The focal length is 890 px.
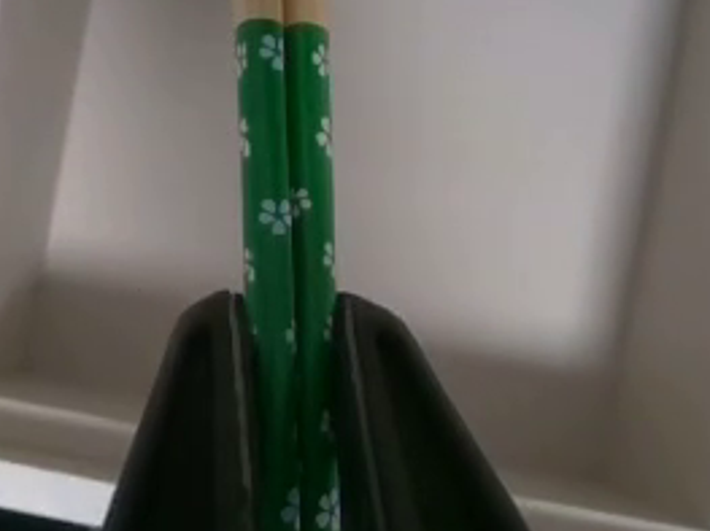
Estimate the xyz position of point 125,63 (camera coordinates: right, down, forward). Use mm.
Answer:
(-132, -116, 504)

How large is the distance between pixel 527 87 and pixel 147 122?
0.215 m

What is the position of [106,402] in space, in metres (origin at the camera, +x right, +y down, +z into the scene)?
(-0.128, 0.071, 0.441)

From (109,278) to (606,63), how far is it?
0.994 ft

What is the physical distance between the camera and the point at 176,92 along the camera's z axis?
0.508 m

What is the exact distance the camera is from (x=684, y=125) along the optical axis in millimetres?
487

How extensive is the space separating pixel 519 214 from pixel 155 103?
21.6 cm

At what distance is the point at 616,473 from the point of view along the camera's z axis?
47.9 centimetres

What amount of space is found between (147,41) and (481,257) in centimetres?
22.6

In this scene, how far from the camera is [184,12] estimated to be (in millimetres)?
508

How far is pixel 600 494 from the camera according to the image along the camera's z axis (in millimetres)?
462

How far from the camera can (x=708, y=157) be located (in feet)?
1.472

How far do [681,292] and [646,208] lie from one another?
0.078 meters

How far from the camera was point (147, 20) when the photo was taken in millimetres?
505

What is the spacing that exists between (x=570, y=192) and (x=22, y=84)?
0.988ft

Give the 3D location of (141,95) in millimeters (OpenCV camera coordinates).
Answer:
(-123, -97, 505)

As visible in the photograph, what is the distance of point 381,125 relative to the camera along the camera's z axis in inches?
20.35

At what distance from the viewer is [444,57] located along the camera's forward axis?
20.47 inches
